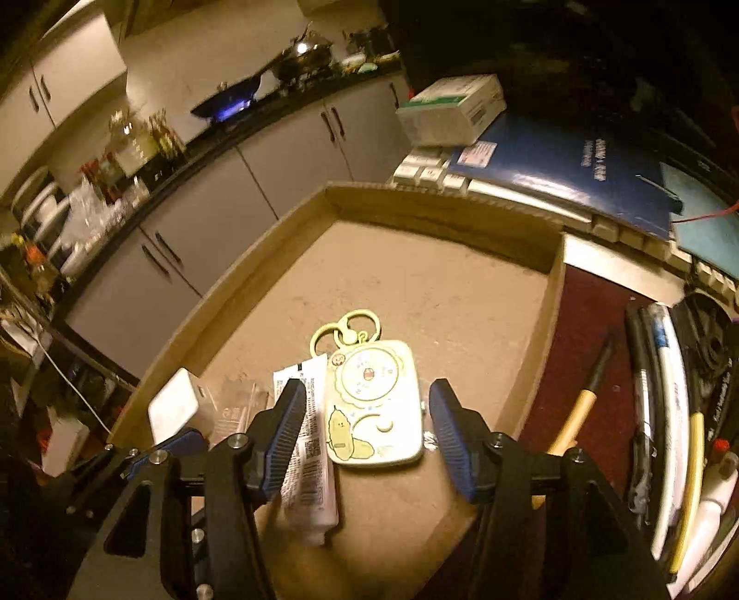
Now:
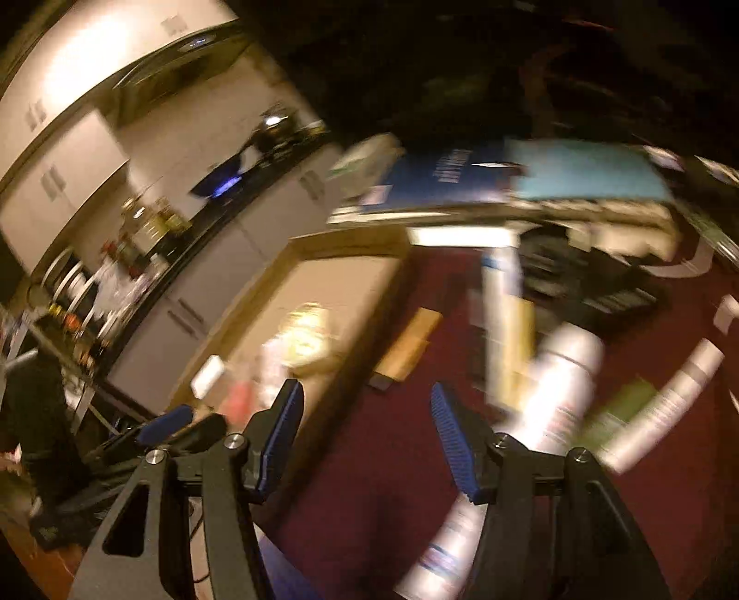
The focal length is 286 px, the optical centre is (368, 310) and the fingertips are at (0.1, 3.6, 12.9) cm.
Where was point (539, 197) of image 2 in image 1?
[698, 254]
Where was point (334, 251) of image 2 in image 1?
[390, 218]
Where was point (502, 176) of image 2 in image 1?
[657, 202]
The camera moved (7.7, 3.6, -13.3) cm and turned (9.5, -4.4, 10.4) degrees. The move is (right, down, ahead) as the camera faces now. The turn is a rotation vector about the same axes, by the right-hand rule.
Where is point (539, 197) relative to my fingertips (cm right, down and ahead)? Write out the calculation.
Same point in image 1: (698, 254)
Lens distortion: too large to triangulate
Estimated depth ≈ 22.0 cm
Right of the camera ≈ 16.2 cm
Down from the camera ≈ -10.8 cm
From the fingertips = (right, down, depth) − fingertips = (16.2, -10.8, 22.0) − (0.1, 3.6, 12.9) = (16.1, -14.4, 9.1) cm
Between the fingers? no
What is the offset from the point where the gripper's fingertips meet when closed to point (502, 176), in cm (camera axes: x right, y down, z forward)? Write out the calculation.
Same point in image 1: (657, 202)
Lens distortion: too large to triangulate
Estimated depth ≈ 24.1 cm
Right of the camera ≈ 13.4 cm
Down from the camera ≈ -13.5 cm
From the fingertips = (right, down, depth) − fingertips = (13.4, -13.5, 24.1) − (0.1, 3.6, 12.9) = (13.3, -17.1, 11.2) cm
Between the fingers? no
